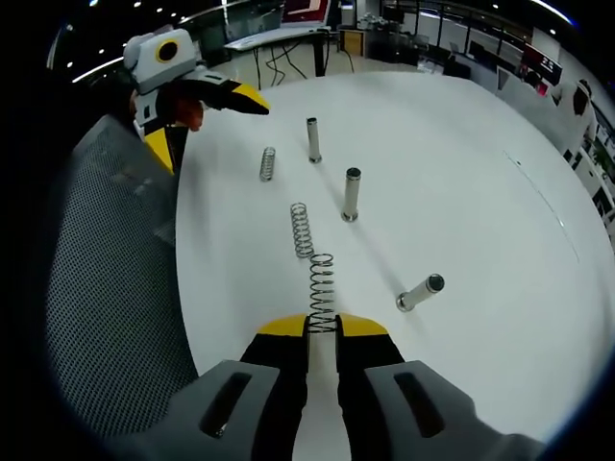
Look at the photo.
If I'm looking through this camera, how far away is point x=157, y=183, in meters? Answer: Maybe 0.234 meters.
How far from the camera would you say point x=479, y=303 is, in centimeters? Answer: Roughly 13.7 centimeters.
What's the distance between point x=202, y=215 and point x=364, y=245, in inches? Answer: Close to 7.3 inches.
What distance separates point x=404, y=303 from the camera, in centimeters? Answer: Somewhere near 14.5 centimeters.
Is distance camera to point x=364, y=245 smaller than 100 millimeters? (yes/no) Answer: no
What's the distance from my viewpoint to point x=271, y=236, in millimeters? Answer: That's 195 millimeters.
